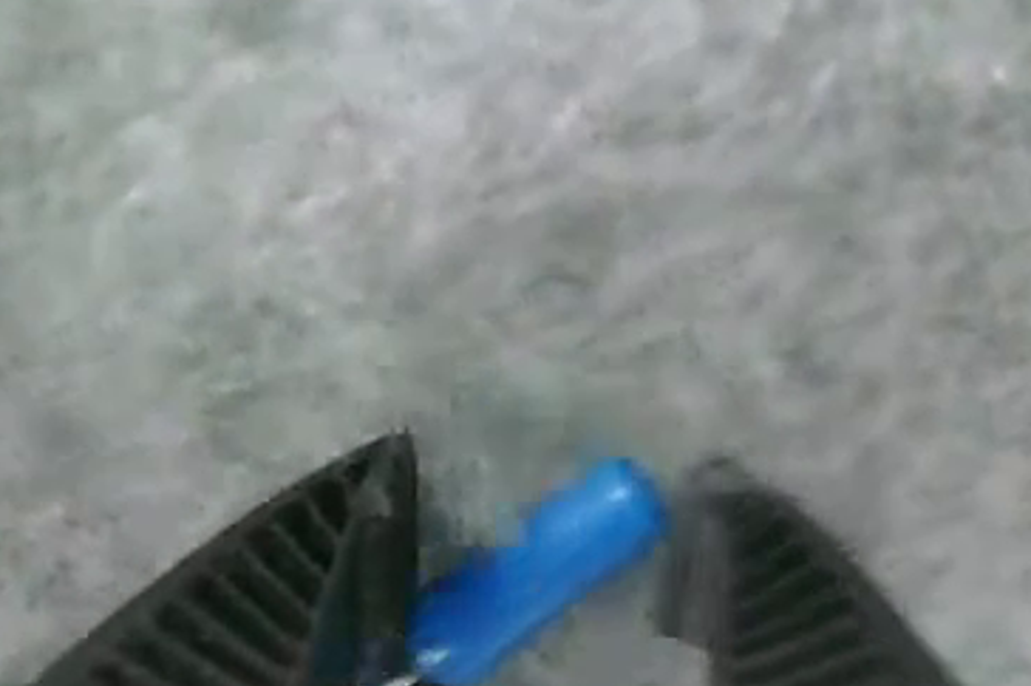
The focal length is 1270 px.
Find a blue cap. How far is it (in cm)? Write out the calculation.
Pixel: (593, 528)
Opposite edges: (415, 666), (652, 482)
Apparent size = √((652 − 415)² + (666 − 482)²) = 300 px
Real size ≈ 3.0 cm
Distance from the camera = focal length × real size ÷ apparent size = 1270 × 3.0 ÷ 300 = 12.7 cm
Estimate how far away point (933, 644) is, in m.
0.122
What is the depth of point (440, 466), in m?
0.122
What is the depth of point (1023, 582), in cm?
11.8
